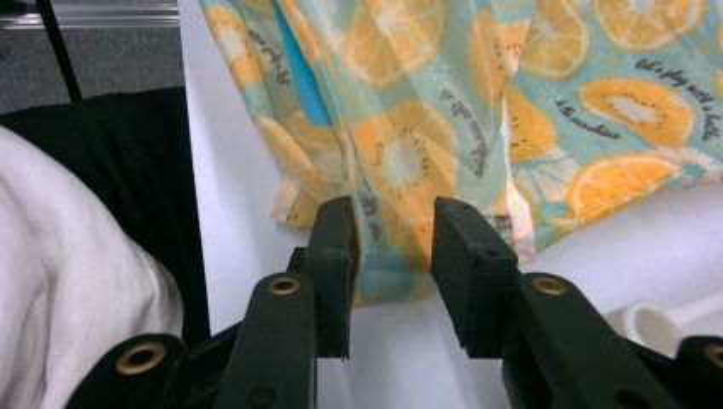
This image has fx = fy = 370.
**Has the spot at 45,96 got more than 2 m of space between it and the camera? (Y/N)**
N

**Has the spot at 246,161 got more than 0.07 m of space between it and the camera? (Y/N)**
Y

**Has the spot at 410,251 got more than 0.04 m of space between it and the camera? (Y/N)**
Y

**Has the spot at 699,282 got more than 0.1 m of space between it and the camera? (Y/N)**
Y

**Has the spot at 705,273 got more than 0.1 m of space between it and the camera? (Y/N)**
Y

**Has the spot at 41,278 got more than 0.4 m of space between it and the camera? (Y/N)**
N

